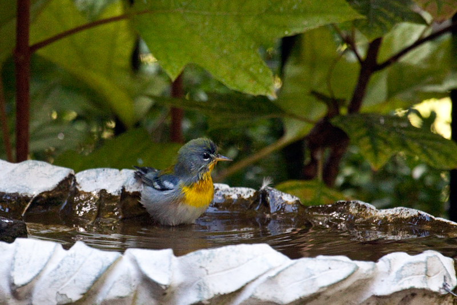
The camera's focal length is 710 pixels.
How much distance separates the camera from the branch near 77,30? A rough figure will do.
63 cm.

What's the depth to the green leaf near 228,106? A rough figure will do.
69 cm.

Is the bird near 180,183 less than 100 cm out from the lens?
Yes.

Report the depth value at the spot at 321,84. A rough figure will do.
81 cm.

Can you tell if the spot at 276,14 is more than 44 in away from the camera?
No.

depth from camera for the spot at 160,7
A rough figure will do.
62 cm.

